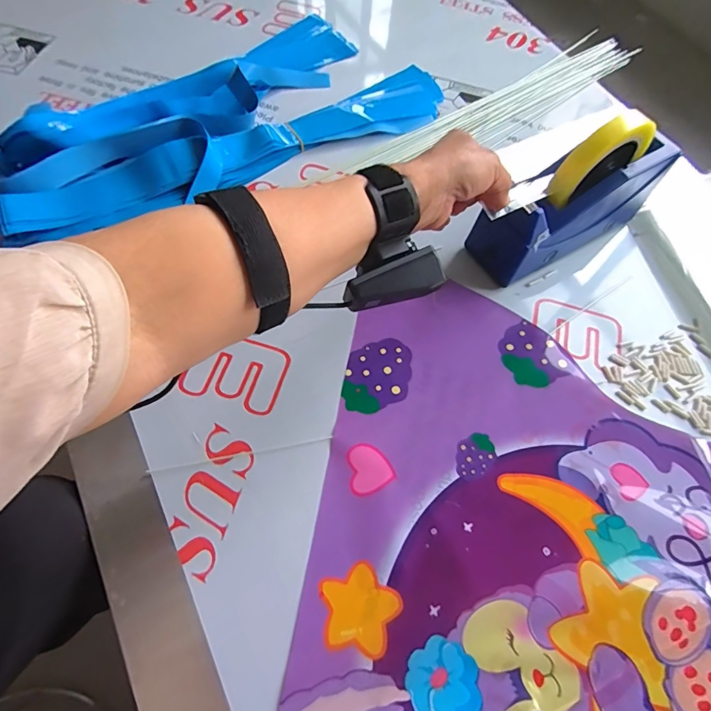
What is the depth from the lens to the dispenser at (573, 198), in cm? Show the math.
Edge pixels: (479, 266), (665, 139)
Actual span across the line of sight ~ 22.6 cm
Span in the image = sqrt((665 - 479)**2 + (266 - 139)**2) = 225 px
Focal length ~ 430 px
Depth = focal length * actual span / span in the image = 430 * 22.6 / 225 = 43.2 cm
